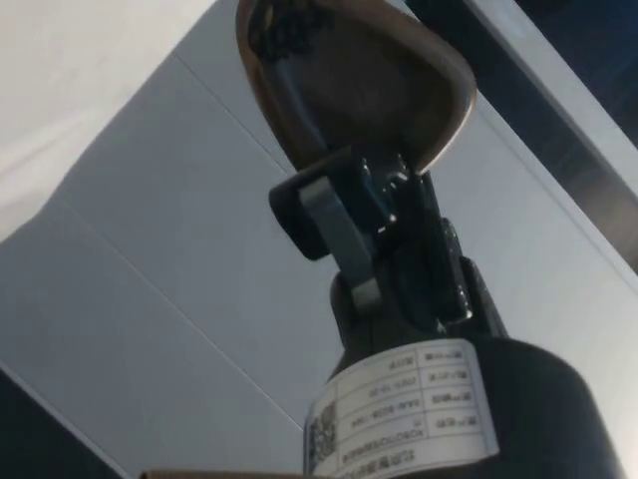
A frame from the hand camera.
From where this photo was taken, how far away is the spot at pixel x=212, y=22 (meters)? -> 1.29 m
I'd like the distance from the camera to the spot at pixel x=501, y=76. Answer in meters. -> 1.72 m
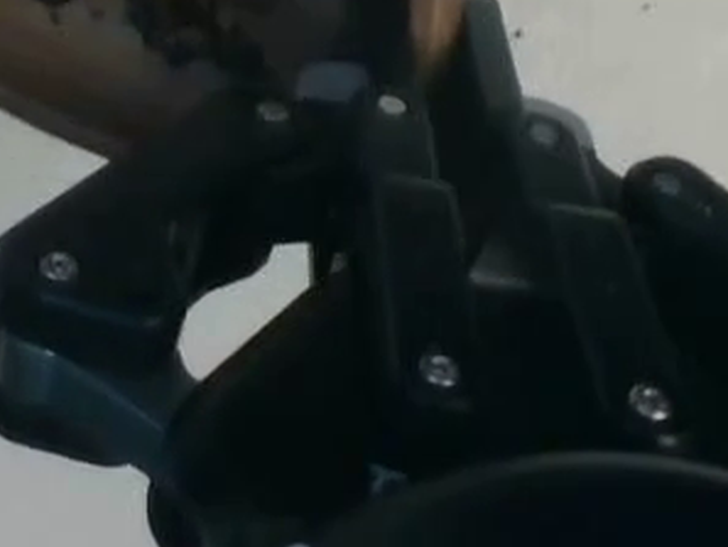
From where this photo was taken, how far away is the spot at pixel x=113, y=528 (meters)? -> 0.51 m
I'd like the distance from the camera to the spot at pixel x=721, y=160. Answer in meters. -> 0.52 m
